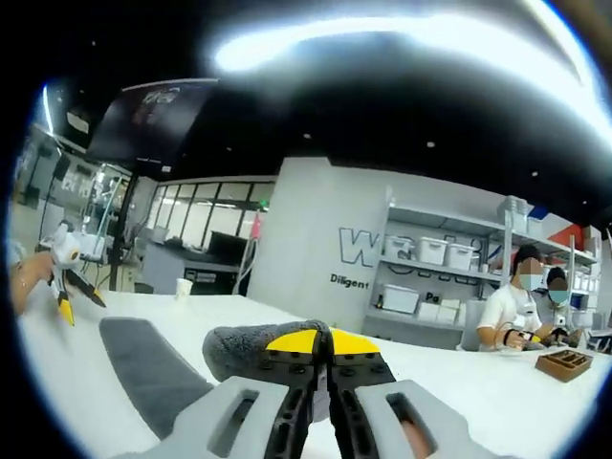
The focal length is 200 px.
1. The spot at (329, 286) — depth? [cm] A rough figure will do. Digits only.
264
2. The spot at (194, 342) — depth? [cm] A rough figure will do. Digits only.
41
3. The spot at (232, 103) — depth? [cm] A rough figure will do. Digits only.
195
4. The spot at (441, 207) — depth? [cm] A rough figure will do. Digits only.
238
5. The spot at (347, 251) — depth? [cm] A rough figure will do. Digits only.
266
